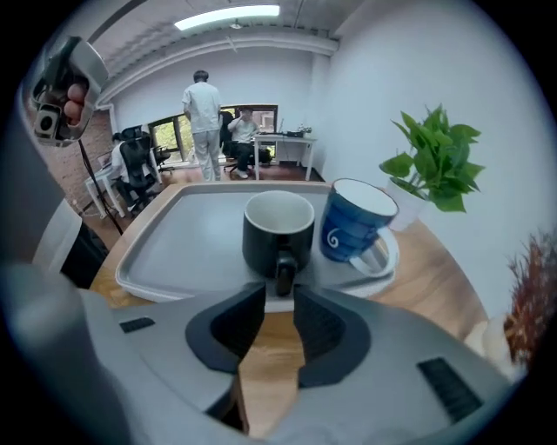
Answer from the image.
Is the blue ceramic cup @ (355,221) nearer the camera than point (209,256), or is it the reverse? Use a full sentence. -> Between the blue ceramic cup @ (355,221) and point (209,256), the one that comes first in depth is the blue ceramic cup @ (355,221).
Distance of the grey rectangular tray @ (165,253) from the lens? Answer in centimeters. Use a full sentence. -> The grey rectangular tray @ (165,253) appears at a camera distance of 15.8 centimeters.
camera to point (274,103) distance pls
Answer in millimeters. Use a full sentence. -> The distance from the camera to point (274,103) is 2334 millimeters.
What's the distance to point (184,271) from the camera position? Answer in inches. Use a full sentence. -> Seen from the camera, point (184,271) lies at a depth of 5.6 inches.
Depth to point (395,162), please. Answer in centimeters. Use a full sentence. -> Seen from the camera, point (395,162) lies at a depth of 18.7 centimeters.
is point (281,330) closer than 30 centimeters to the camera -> Yes
